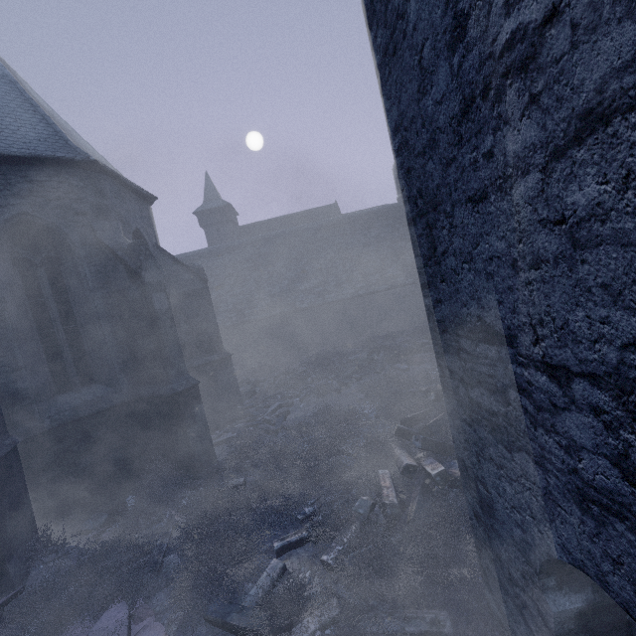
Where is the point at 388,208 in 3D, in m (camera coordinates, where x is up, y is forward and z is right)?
(8.83, 25.58, 5.64)

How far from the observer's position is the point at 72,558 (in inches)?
212

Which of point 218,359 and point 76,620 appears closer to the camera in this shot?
point 76,620

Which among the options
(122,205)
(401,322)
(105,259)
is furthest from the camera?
(401,322)

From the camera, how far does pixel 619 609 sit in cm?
210

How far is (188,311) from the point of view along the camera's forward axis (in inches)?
393

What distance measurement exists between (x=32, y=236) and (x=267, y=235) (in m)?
19.9

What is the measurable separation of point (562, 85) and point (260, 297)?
66.4 ft

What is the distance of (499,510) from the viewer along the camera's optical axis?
98.5 inches

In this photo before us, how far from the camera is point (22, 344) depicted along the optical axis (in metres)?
6.05

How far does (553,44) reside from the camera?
1152mm

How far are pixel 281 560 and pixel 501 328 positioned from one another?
15.2 ft

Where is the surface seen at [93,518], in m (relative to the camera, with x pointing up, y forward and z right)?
(-3.91, 6.21, -4.38)

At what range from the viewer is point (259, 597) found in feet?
13.0

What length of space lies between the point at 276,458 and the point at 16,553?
4.27 m

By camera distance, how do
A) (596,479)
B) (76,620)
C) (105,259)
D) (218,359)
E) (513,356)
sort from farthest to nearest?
(218,359)
(105,259)
(76,620)
(513,356)
(596,479)

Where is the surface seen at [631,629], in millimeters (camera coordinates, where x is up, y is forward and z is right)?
(-2082, 2125, 2095)

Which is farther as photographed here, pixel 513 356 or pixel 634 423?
pixel 513 356

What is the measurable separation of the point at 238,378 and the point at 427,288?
45.2 feet

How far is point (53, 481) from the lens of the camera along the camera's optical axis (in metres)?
5.92

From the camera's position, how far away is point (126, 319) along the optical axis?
6.98 meters

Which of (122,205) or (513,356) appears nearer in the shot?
(513,356)

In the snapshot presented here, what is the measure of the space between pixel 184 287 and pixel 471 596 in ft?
31.6
